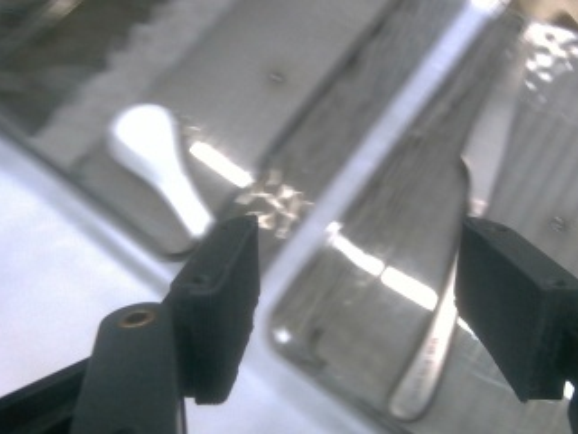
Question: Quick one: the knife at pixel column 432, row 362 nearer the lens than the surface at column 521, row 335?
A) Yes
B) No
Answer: B) No

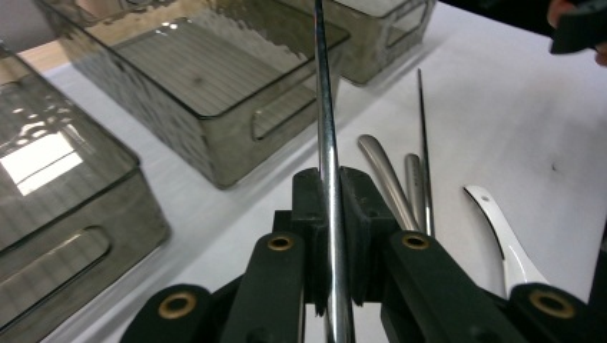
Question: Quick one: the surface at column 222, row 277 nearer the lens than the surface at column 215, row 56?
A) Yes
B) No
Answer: A) Yes

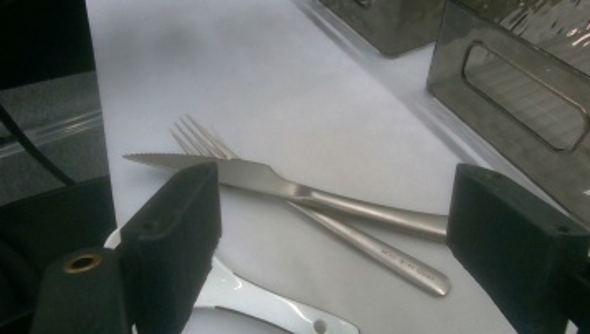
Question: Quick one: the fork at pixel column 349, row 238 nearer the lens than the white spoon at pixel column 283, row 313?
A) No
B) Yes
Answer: A) No

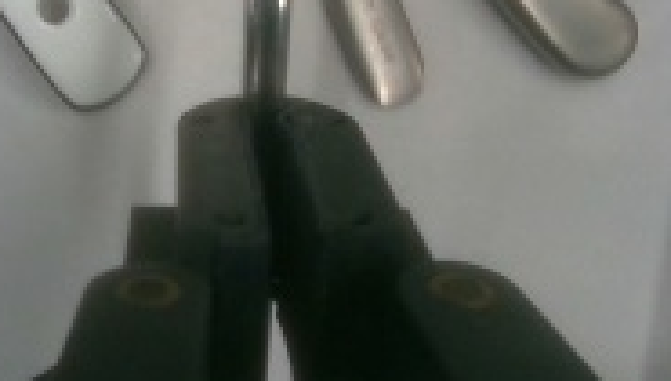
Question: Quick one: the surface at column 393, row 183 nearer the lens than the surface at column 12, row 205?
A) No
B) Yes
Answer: A) No

